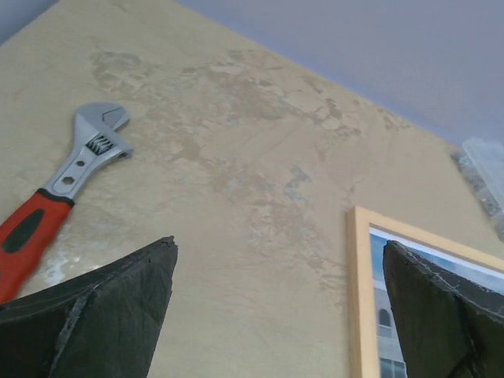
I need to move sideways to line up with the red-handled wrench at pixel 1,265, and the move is 20.1 cm left.
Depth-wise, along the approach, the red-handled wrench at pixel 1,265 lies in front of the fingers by 3.9 cm.
